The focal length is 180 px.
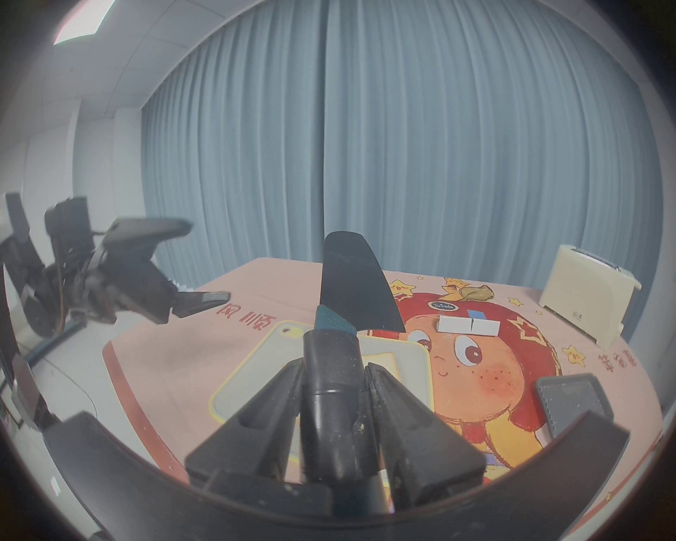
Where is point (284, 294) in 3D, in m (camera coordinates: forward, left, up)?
(0.420, 0.124, -0.057)

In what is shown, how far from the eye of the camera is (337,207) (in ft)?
3.270

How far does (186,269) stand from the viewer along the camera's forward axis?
5.960 feet

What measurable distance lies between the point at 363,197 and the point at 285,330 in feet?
2.728

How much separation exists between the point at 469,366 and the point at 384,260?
884 mm

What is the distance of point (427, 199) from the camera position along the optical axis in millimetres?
857

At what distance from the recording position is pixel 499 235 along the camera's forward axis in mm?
774

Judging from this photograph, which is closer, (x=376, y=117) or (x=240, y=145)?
(x=376, y=117)

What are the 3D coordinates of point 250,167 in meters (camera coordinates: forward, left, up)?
(1.125, 0.620, 0.733)

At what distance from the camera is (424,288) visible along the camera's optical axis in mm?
434

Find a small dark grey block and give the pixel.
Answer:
[571, 401]

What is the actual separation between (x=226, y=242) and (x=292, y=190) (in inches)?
32.30

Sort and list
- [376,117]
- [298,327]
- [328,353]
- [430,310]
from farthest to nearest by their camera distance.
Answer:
[376,117] > [430,310] > [298,327] > [328,353]

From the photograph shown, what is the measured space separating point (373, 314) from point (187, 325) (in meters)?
0.385

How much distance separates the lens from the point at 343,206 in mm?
999

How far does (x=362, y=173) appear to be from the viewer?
88.6cm

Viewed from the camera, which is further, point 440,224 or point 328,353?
point 440,224

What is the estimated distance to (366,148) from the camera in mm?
833
